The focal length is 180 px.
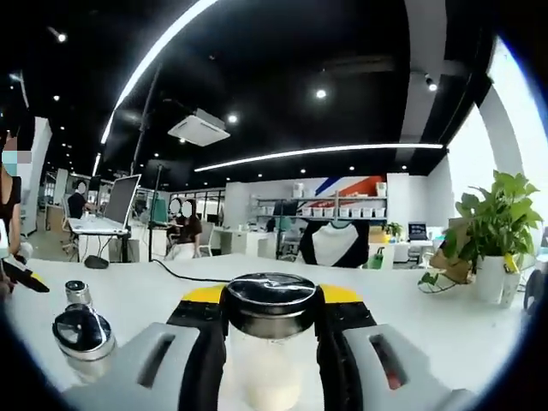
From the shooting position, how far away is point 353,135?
10.836 feet

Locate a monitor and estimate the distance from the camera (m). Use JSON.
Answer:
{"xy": [120, 202], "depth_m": 0.602}

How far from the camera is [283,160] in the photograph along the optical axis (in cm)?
503.7

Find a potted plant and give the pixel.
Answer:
[492, 231]

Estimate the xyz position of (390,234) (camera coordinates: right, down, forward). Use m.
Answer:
(1.850, 0.451, 2.376)

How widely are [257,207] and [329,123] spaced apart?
3.55m

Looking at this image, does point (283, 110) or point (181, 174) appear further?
point (283, 110)

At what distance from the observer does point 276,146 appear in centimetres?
421.6

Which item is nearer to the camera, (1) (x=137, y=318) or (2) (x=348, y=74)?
(1) (x=137, y=318)

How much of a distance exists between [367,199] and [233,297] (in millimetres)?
4911

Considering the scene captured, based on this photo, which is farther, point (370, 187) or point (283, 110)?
point (370, 187)

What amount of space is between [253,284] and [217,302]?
0.092 ft

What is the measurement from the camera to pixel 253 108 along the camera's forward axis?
2.83 m

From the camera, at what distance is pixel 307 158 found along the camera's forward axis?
4.82 m

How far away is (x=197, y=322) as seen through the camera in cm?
5.9

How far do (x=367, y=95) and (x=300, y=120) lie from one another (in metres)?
1.36

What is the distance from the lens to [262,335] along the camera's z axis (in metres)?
0.08

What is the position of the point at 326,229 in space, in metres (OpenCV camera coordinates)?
(0.343, 0.148, 1.092)

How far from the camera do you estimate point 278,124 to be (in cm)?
329.1
